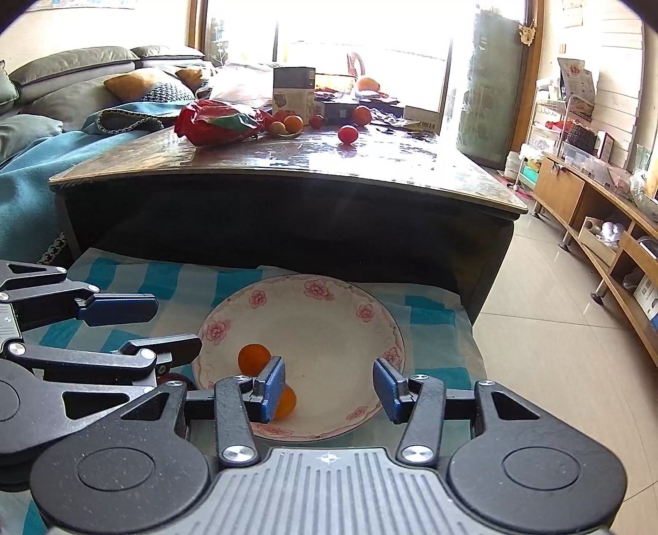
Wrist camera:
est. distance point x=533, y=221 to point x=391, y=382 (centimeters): 171.6
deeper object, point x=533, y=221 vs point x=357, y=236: point x=533, y=221
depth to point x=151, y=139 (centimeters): 44.4
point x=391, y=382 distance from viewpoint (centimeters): 10.4
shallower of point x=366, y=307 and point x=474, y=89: point x=366, y=307
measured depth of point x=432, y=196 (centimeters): 26.6
